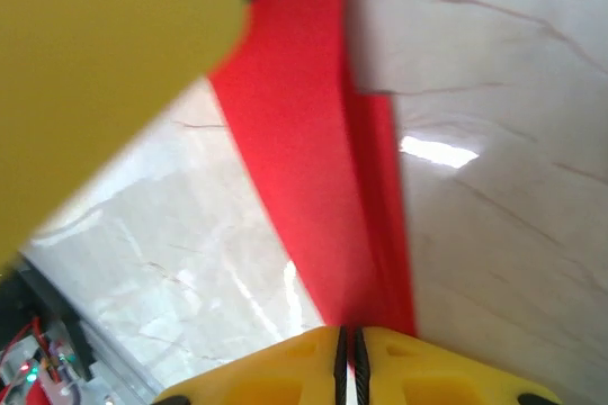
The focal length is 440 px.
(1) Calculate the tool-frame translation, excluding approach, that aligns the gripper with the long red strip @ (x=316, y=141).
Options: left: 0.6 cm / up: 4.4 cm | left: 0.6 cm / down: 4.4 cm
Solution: left: 0.6 cm / up: 4.4 cm
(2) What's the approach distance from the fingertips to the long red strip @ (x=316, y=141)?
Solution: 0.5 cm
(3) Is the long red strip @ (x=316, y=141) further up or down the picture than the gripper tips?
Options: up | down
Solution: up
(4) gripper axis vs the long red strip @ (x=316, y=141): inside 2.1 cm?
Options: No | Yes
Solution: No
